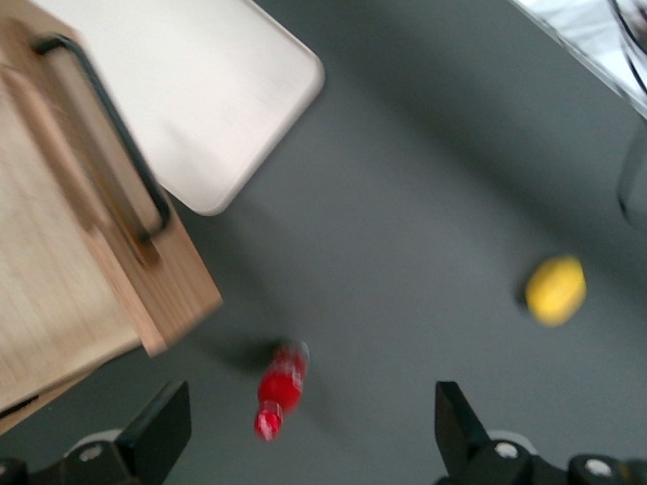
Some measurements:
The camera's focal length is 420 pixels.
Operator: Hey, which is nearer the camera, point (604, 96) or the red bottle?
Robot: red bottle
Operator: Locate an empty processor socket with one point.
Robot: Not in frame
Operator: Find the distance between point (626, 405) and the camera. Answer in cm. Just the number.
Robot: 61.0
